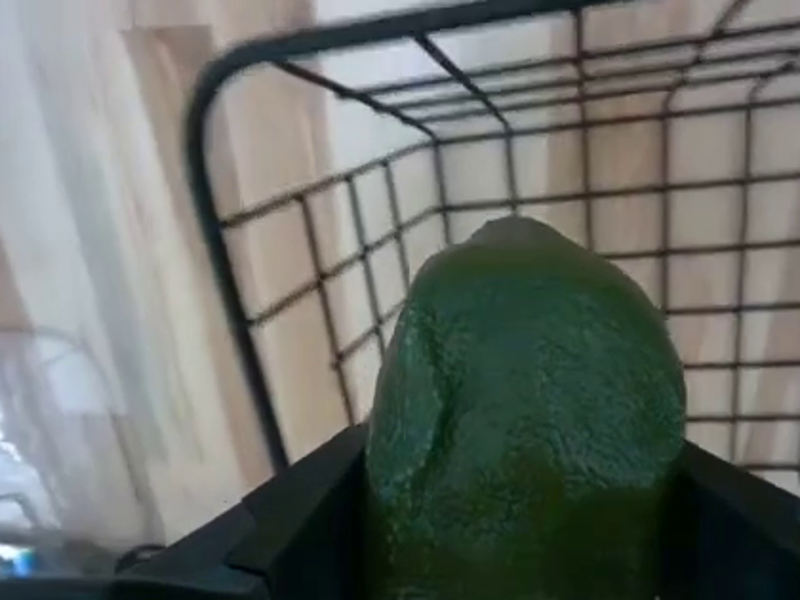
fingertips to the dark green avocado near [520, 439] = 1.2in.
